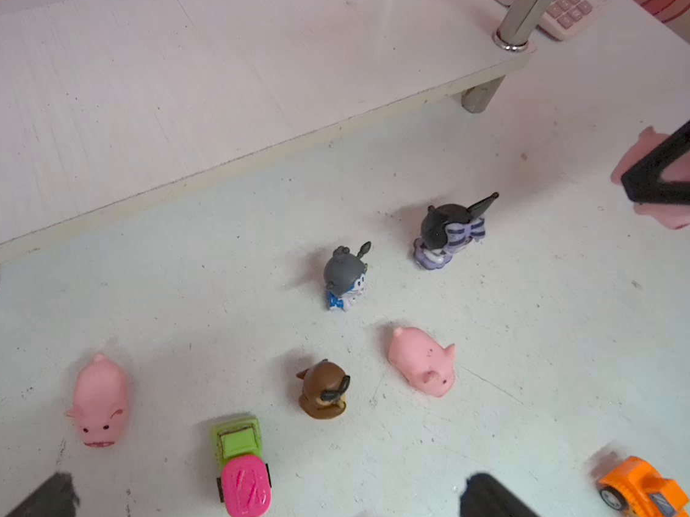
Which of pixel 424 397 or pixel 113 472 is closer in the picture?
pixel 113 472

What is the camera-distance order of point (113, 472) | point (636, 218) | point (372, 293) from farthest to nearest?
point (636, 218), point (372, 293), point (113, 472)

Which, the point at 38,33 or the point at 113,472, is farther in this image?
the point at 38,33

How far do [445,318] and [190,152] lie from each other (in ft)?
0.708

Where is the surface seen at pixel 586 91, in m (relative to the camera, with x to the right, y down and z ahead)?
(0.247, -0.165, 0.496)

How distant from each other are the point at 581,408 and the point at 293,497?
0.683 ft

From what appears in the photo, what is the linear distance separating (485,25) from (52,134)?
0.369 meters

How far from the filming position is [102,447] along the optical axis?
224 millimetres

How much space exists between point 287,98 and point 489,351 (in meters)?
0.227

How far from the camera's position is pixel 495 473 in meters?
0.282

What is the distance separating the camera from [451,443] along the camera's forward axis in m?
0.283

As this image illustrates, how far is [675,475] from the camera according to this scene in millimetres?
313

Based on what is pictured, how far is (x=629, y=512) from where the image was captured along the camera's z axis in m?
0.286

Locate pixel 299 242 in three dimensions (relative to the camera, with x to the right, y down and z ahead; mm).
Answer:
(-39, -11, 324)

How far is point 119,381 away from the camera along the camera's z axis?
0.739 ft

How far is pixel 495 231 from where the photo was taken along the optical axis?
1.231 ft

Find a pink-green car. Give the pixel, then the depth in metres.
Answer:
(241,473), 0.211 metres

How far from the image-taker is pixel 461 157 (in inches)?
16.07
